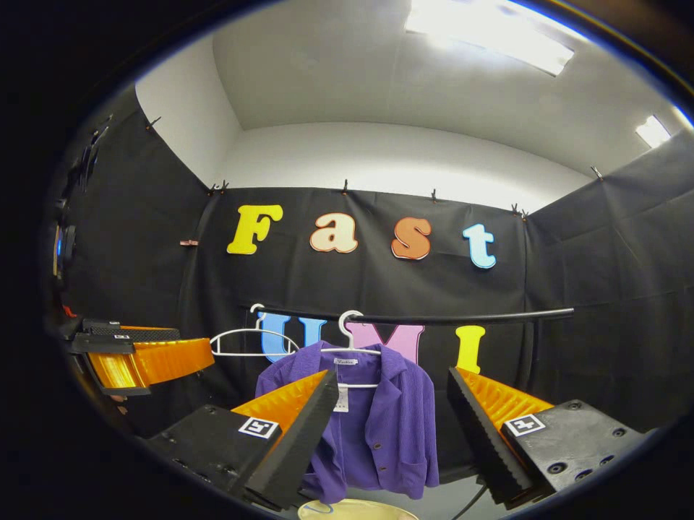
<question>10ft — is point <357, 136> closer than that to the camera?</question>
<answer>Yes</answer>
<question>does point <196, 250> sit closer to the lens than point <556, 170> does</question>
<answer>Yes</answer>
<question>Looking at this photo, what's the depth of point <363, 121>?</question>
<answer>6.6ft</answer>
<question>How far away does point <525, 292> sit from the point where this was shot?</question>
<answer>3.0ft</answer>
